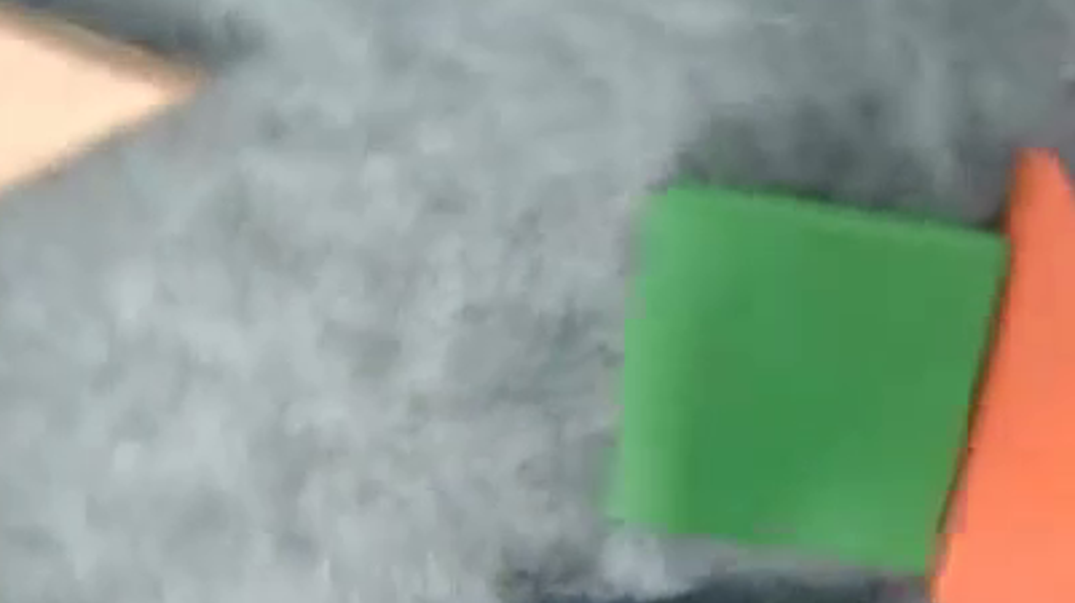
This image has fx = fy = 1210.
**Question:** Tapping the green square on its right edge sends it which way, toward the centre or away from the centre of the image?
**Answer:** toward the centre

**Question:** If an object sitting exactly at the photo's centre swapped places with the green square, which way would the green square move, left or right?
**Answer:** left

